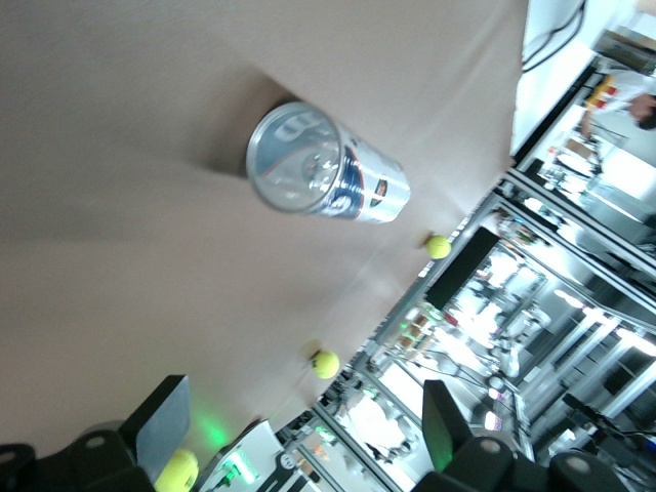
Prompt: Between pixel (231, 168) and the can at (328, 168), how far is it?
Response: ~73 millimeters

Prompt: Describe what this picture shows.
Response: A tilted view shows a clear-ended cylindrical container and small yellow balls on a pale surface, with dark gripper fingers at the bottom edge and a cluttered, brightly lit workspace with metal framing on the right.

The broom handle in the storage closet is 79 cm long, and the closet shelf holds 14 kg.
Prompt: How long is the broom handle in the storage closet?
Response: The broom handle is 79 cm long.

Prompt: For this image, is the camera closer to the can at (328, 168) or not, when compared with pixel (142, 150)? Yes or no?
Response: no

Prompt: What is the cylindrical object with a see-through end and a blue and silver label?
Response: A can-like container

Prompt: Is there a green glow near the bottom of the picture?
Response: Yes, a green glow is visible near the bottom.

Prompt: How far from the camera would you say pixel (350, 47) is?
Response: ~311 millimeters

